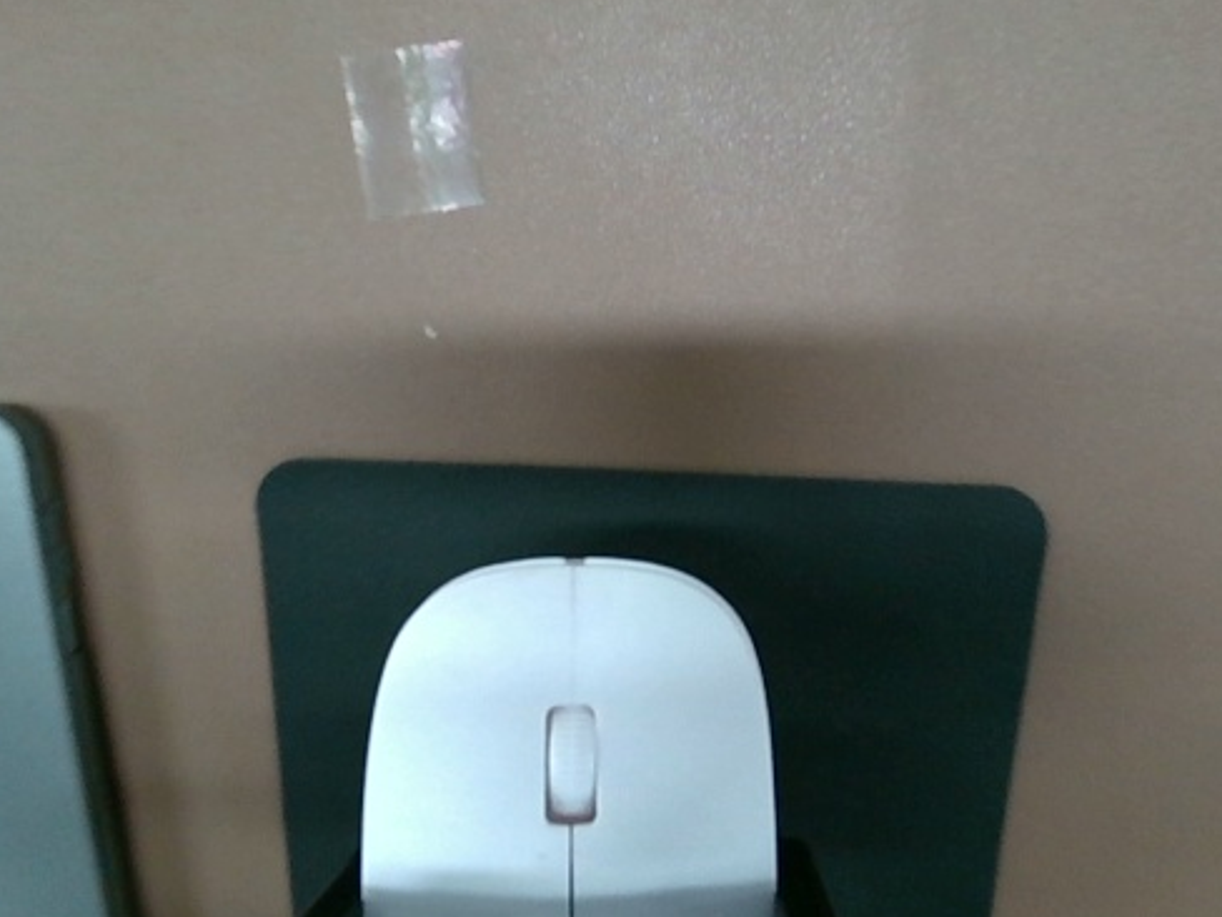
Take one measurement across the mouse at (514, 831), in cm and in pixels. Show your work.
Actual size ≈ 5.9 cm
Edges: (361, 831), (775, 831)
Apparent size = 775 - 361 = 414 px
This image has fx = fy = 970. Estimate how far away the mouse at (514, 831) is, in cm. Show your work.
Distance from the camera = focal length × actual size / apparent size = 970 × 5.9 / 414 = 13.8 cm
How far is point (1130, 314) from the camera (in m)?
0.187
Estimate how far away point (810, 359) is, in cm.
19.3
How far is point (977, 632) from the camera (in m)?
0.204
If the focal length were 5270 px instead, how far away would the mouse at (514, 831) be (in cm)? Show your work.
Distance from the camera = focal length × actual size / apparent size = 5270 × 5.9 / 414 = 75.1 cm
